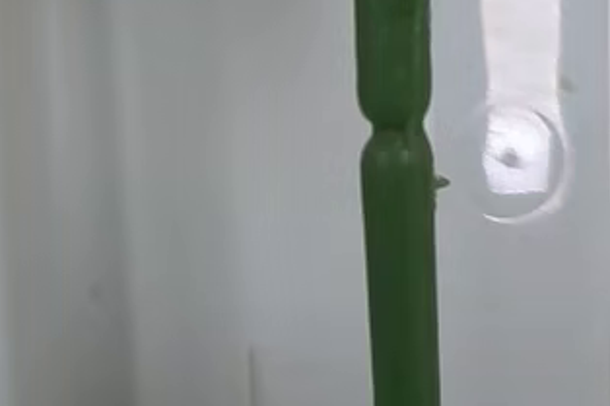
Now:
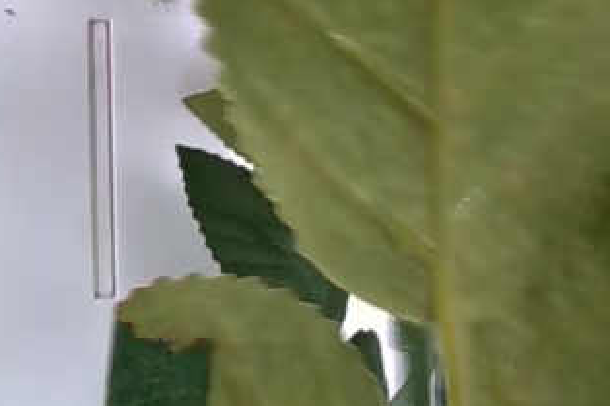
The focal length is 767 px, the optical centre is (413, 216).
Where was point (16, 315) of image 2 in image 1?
out of view
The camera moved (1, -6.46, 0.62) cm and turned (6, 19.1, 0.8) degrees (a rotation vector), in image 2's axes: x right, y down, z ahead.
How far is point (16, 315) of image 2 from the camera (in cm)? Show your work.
Match in image 1: out of view, so can't triangulate
Depth ≈ 19.2 cm
